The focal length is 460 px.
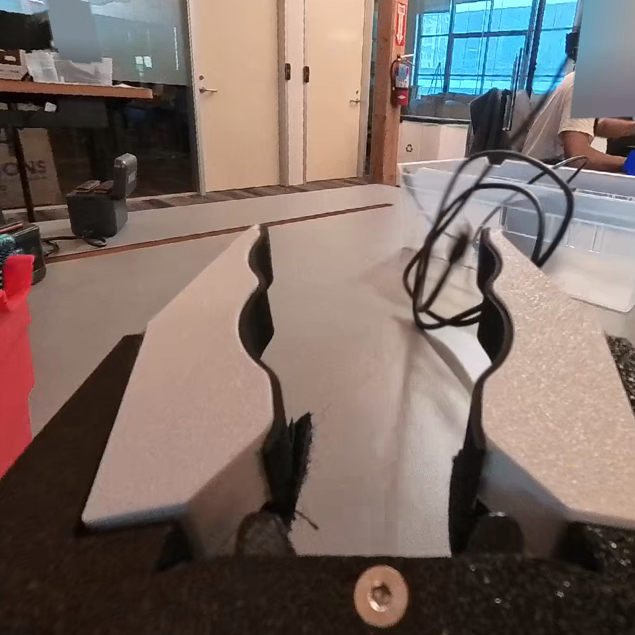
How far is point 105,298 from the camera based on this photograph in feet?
1.36

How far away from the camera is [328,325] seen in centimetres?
37.0

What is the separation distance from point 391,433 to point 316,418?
0.142ft

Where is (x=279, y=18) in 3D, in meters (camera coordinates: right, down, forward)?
(-0.328, -2.868, 4.228)

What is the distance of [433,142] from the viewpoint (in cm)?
446.2

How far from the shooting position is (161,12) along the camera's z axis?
363.9 centimetres

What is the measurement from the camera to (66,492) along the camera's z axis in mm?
71

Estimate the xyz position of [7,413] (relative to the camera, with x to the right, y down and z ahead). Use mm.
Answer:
(-105, 31, 180)

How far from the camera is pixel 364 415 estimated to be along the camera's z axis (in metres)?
0.27

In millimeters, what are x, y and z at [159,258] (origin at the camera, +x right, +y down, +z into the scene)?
(-161, -66, 510)

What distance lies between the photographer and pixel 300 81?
4559 mm

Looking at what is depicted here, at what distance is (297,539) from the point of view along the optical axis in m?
0.20

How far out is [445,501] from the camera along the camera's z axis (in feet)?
0.69
